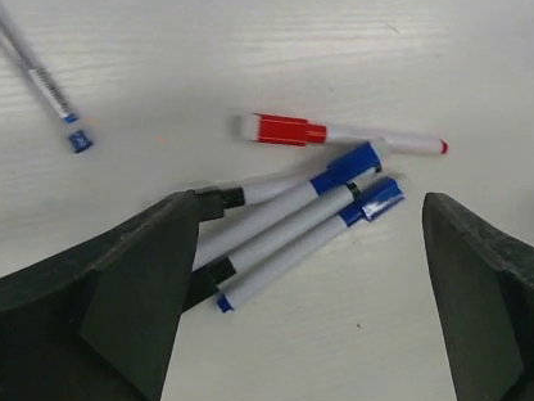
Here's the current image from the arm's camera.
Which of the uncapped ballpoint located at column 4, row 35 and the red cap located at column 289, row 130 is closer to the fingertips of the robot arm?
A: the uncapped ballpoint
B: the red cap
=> B
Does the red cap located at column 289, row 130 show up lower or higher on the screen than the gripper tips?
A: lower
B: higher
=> B
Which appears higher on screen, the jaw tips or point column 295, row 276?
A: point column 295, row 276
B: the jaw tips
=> B
